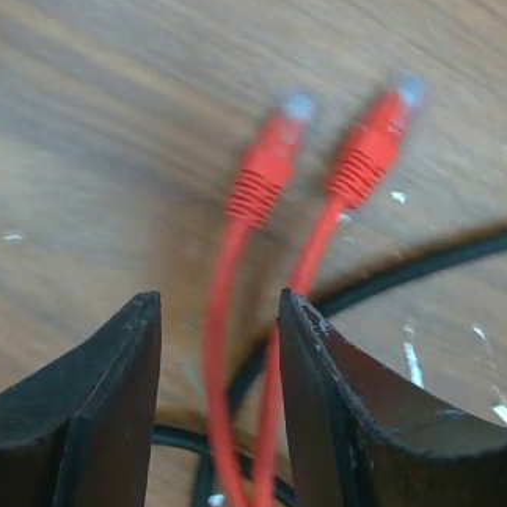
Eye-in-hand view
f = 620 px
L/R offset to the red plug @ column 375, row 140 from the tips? Right by 48 millimetres
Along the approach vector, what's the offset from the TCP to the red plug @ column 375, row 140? 59 millimetres
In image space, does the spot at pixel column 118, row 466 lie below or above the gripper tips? Below
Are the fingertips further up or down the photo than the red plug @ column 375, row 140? Down
